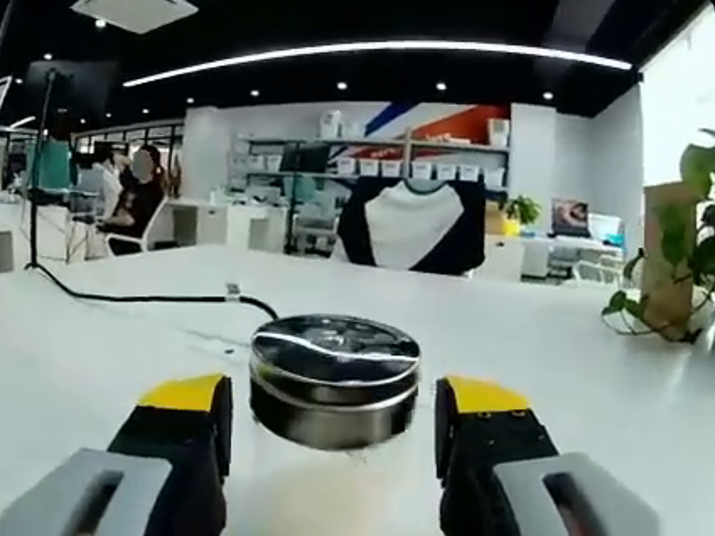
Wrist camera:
Question: Give me the direct distance from the spot at pixel 417,428 to the spot at pixel 250,53.
Options: 2.727 metres | 4.432 metres
Answer: 4.432 metres

Question: how far away is the spot at pixel 417,428 from the camera in this shot
Options: 0.488 metres | 0.249 metres
Answer: 0.249 metres

Question: Distance from camera: which is greater, the spot at pixel 102,329 or the spot at pixel 218,194?
Options: the spot at pixel 218,194 | the spot at pixel 102,329
Answer: the spot at pixel 218,194

Question: Out of the spot at pixel 316,375 and the spot at pixel 250,53, which one is the farther away?
Options: the spot at pixel 316,375 | the spot at pixel 250,53
Answer: the spot at pixel 250,53

